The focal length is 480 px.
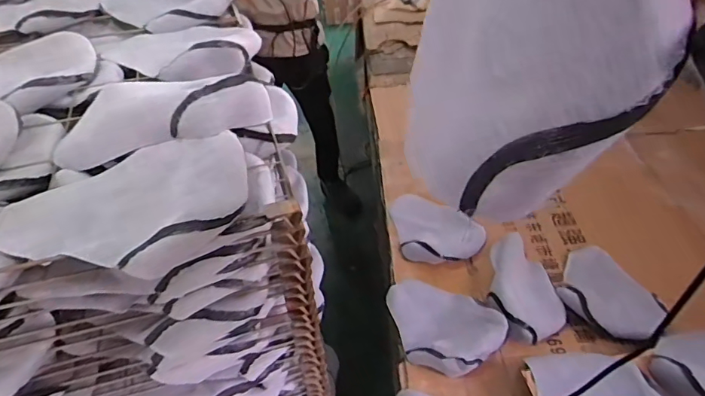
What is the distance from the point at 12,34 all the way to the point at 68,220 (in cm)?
70.8

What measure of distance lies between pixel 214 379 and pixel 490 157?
60.8 centimetres

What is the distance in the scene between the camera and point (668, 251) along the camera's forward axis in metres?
1.242

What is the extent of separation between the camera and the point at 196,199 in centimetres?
52.2

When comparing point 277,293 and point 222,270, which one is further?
point 277,293

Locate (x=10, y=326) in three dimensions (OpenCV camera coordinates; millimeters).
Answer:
(-412, 155, 575)

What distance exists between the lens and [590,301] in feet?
3.231

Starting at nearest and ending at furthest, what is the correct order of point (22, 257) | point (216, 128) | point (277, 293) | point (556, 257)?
point (22, 257)
point (216, 128)
point (277, 293)
point (556, 257)

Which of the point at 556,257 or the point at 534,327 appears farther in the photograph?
the point at 556,257

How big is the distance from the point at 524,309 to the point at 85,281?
0.818 meters

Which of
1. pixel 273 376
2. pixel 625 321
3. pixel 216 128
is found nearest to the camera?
pixel 216 128

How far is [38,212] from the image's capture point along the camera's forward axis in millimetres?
549

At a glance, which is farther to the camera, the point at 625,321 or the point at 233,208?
the point at 625,321

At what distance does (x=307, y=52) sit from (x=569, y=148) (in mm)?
1580

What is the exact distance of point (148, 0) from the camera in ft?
3.459

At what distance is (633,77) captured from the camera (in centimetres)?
22.1

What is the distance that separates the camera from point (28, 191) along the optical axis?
600 millimetres

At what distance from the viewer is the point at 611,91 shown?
22.5 centimetres

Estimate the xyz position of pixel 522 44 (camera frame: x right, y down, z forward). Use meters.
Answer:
(0.087, -0.079, 0.245)

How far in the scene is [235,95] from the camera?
1.944ft

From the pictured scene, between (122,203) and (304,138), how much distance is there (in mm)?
1838

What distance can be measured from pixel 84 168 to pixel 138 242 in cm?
20.3

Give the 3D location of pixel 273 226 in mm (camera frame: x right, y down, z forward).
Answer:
(-96, 35, 579)
